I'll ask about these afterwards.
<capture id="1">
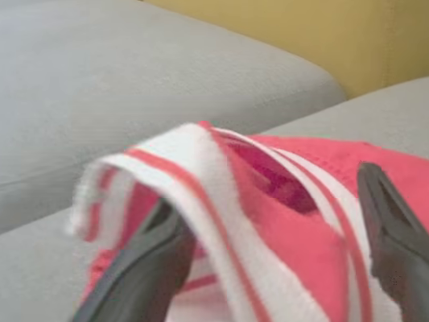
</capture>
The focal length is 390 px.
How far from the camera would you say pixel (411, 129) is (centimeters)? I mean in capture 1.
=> roughly 34.6cm
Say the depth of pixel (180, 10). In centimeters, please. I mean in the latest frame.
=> roughly 117.9cm
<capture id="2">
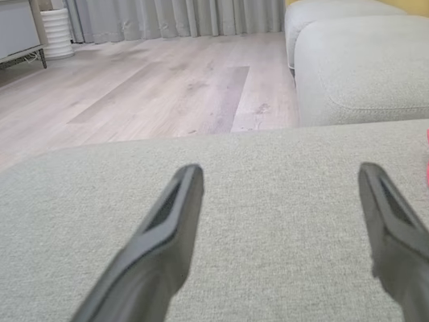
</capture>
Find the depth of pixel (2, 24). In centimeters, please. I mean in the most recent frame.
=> roughly 249.5cm
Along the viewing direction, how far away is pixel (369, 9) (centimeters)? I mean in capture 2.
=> roughly 175.1cm
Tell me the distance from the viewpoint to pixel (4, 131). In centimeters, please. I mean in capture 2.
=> roughly 178.9cm
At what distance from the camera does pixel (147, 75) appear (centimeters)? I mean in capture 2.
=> roughly 244.7cm
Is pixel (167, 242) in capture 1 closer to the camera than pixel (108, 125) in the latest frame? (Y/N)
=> Y
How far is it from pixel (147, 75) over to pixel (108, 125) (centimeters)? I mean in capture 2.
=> roughly 83.7cm
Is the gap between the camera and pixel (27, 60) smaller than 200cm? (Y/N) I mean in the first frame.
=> Y
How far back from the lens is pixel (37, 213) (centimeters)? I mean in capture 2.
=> roughly 37.5cm
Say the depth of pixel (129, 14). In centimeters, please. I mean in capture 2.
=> roughly 374.7cm
